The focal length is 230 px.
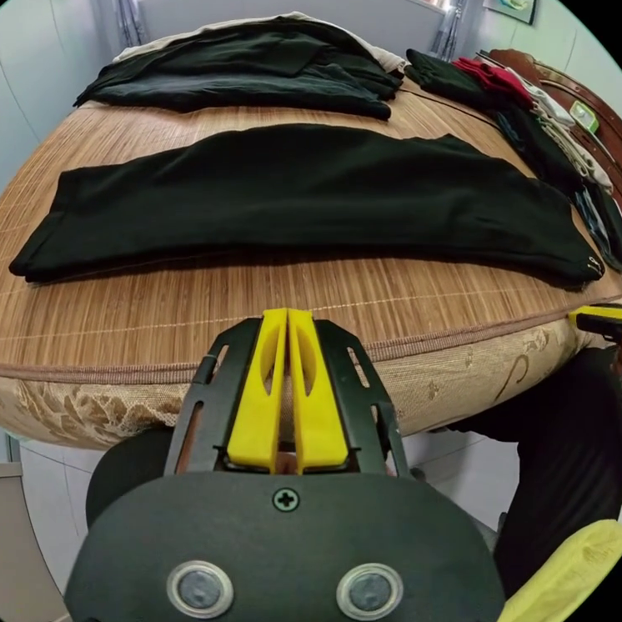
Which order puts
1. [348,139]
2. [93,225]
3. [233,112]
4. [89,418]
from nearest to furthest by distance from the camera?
[89,418], [93,225], [348,139], [233,112]

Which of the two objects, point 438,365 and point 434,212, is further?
point 434,212

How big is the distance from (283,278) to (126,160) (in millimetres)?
454

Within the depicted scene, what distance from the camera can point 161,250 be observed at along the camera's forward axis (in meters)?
0.24

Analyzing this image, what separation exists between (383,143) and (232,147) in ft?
0.81

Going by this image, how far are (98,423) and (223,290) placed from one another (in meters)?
0.23

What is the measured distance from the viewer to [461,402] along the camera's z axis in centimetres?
27.4

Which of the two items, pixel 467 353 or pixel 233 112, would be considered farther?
pixel 233 112

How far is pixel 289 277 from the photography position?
26.4 cm

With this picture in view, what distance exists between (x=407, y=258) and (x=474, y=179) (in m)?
0.29

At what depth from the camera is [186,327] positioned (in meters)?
0.23

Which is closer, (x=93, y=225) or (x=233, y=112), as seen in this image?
(x=93, y=225)

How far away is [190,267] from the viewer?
0.26 m

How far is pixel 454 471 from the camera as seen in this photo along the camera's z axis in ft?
2.97

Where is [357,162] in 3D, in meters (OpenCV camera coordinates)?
(0.075, -0.226, 0.318)

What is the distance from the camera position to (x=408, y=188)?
0.32 m

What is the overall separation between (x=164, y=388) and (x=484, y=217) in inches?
20.60

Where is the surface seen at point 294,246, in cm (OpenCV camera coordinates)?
(-1.8, -7.5, 26.8)

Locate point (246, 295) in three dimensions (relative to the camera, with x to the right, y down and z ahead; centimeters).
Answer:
(-7.0, -1.7, 24.9)

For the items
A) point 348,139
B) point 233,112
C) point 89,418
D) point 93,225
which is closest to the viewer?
point 89,418

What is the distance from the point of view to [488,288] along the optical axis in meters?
0.30

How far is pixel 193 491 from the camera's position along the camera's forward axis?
0.04 m

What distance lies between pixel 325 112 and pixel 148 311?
1.981 ft
